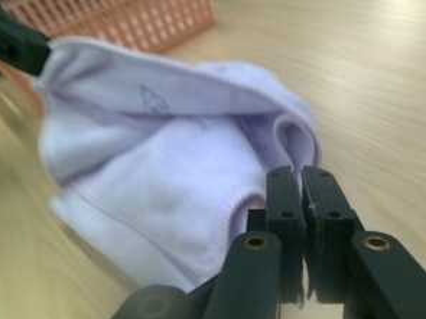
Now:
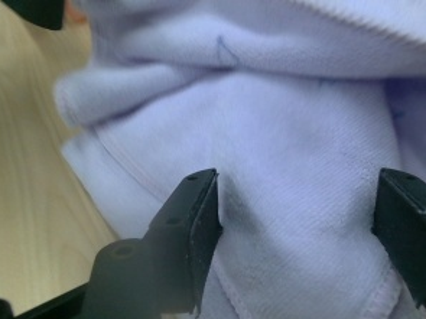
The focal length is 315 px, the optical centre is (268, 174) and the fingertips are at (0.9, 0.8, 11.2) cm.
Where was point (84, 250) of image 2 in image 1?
[68, 274]
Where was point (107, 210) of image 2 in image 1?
[89, 236]
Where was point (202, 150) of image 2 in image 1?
[143, 181]
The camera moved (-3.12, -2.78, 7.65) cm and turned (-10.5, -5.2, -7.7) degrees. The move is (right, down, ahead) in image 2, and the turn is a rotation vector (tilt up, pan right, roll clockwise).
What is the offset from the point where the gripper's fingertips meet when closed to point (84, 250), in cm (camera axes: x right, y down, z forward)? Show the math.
In image 1: (68, 274)
Lens distortion: small
Corrected for the turn = (68, 274) rotated by (10.5, 5.2, 7.7) degrees = (105, 187)
Parallax in y = 187 - 250 = -63 px
Pixels from centre = 187 - 174 = 13 px
Depth = (focal length · move down - pixels from centre · move ahead) / parallax = (315 · (-2.78) - 13 · 7.65) / (-63) = (-875.7 - 99.45) / (-63) = -975.15 / (-63) = 15.5 cm
Right of the camera ≈ -9.2 cm
Down from the camera ≈ 3.8 cm
Offset = (right, down, depth) - fingertips = (-9.2, 3.8, 15.5) - (0.9, 0.8, 11.2) = (-10.1, 3.0, 4.3) cm
Is that point where the fingertips would close? no
